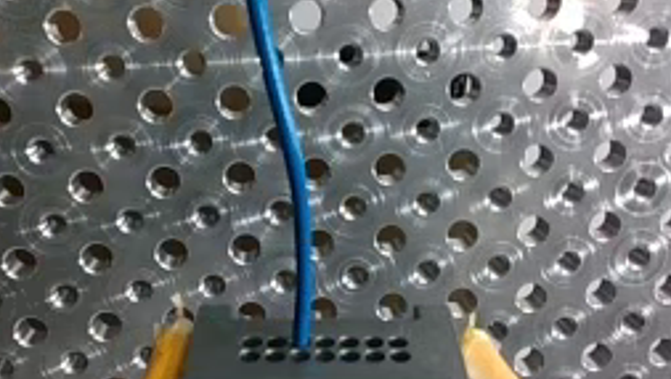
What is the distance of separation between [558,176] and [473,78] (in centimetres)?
3.6

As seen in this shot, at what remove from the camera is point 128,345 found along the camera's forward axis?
0.219 meters

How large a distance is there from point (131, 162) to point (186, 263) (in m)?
0.031

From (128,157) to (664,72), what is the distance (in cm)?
14.2

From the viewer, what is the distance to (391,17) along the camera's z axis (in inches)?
8.15

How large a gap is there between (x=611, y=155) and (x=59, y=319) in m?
0.159

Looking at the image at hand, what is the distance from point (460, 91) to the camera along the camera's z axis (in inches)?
8.45

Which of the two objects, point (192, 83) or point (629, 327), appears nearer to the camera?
point (192, 83)

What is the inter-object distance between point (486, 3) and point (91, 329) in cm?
13.6

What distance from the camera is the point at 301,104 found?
21.2 cm

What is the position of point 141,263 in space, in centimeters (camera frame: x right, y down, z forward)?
(-5.2, 2.0, 21.4)

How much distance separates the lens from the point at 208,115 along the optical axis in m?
0.206

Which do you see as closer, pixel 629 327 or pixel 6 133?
pixel 6 133

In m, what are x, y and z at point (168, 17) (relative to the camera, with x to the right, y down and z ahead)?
(-0.041, -0.042, 0.199)

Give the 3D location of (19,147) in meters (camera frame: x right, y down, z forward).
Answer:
(-0.081, -0.011, 0.204)

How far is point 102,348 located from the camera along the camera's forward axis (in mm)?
219

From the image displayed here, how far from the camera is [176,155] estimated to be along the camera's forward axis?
0.208m

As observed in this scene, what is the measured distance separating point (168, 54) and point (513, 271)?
11.1 cm

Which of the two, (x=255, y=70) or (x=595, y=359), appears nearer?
(x=255, y=70)

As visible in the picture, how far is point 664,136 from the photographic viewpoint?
0.720 feet

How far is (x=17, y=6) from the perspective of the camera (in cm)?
19.5
